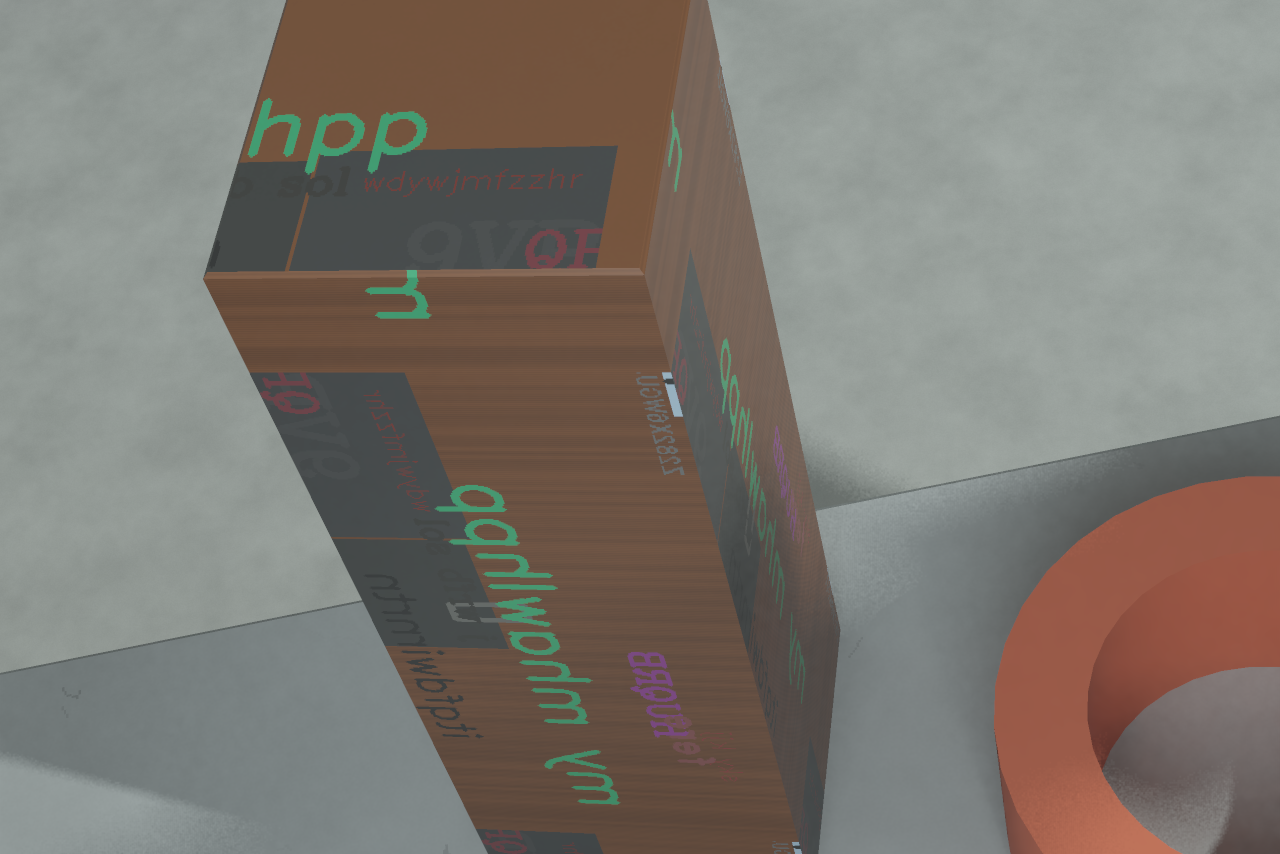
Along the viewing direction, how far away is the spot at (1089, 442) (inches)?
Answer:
Approximately 60.8 in
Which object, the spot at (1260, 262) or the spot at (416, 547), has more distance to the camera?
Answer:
The spot at (1260, 262)
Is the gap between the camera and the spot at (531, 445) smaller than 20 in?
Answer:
Yes
